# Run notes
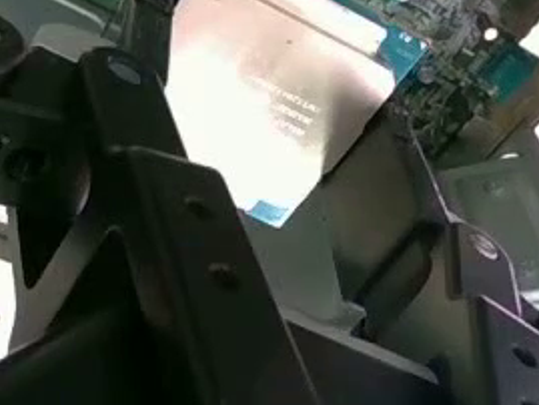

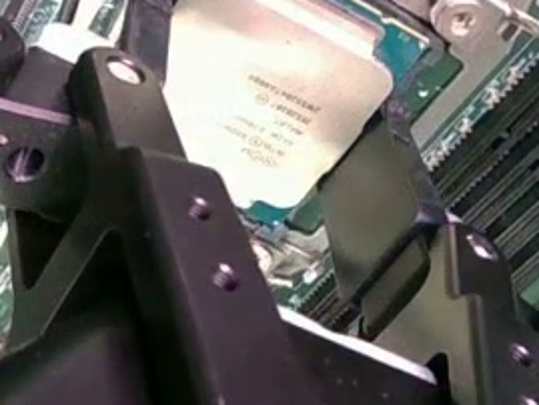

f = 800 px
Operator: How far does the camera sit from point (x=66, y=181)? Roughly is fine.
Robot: 4 inches.
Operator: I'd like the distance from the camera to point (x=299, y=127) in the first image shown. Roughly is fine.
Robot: 6 inches.
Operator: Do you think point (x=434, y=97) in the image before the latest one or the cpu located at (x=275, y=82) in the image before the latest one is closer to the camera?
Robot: The cpu located at (x=275, y=82) in the image before the latest one.
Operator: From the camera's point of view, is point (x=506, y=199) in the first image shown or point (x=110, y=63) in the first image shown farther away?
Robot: Point (x=506, y=199) in the first image shown.
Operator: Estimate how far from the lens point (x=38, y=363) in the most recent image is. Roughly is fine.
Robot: 3 inches.
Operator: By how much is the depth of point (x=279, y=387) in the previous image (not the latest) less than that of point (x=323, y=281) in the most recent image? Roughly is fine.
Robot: 5 inches.
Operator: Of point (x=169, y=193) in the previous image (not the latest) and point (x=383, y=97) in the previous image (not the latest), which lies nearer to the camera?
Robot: Point (x=169, y=193) in the previous image (not the latest).
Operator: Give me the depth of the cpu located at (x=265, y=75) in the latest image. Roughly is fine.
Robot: 6 inches.
